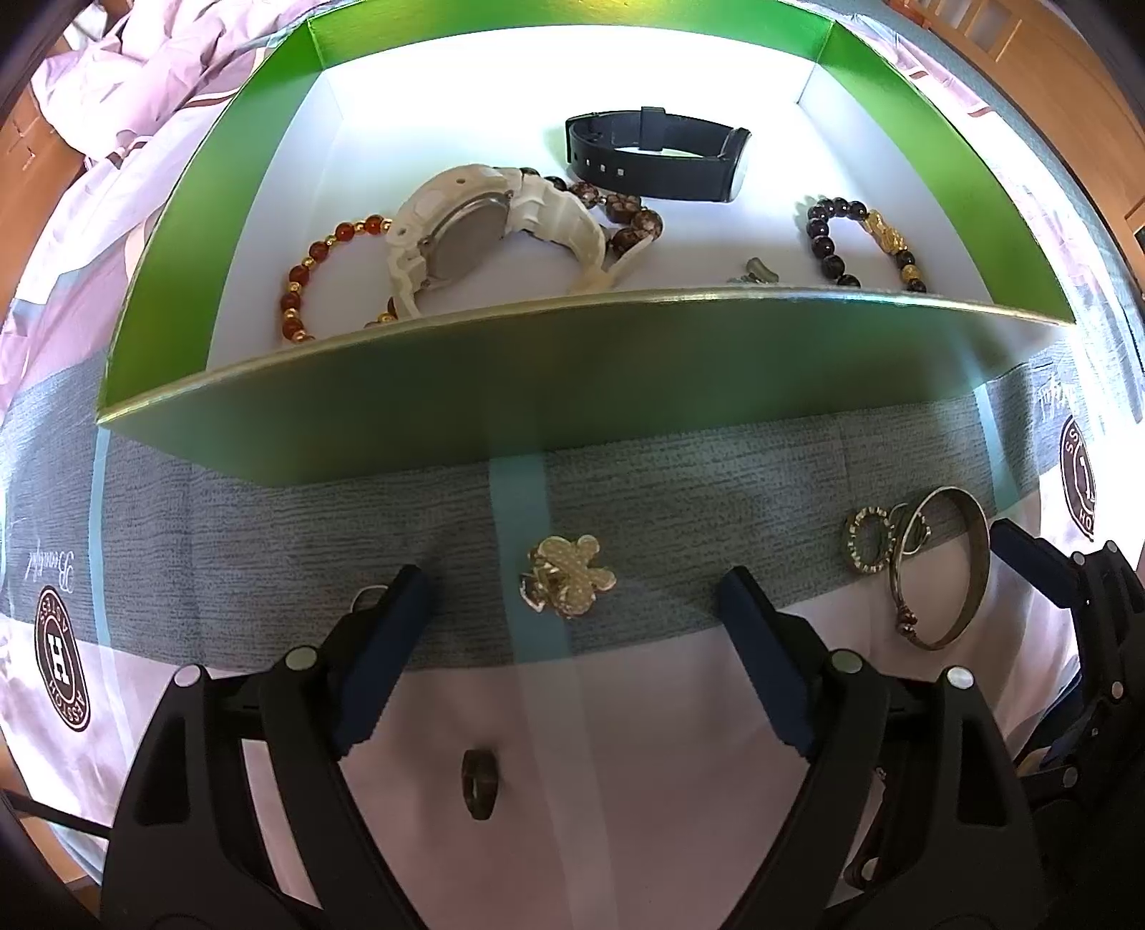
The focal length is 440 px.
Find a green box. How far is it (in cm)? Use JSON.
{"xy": [544, 380], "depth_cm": 7.4}
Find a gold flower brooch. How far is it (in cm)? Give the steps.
Pixel: (569, 576)
Opposite edges: (537, 545), (593, 603)
Size in pixels = sqrt((593 - 537)^2 + (603 - 545)^2) = 81 px
Actual size ≈ 2.0 cm
Distance = focal length * actual size / size in pixels = 440 * 2.0 / 81 = 10.9 cm
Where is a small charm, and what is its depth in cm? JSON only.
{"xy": [759, 270], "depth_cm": 13.9}
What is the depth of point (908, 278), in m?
0.14
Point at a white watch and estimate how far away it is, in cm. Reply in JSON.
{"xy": [473, 237], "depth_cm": 11.8}
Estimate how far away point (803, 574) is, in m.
0.12
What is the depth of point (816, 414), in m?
0.13
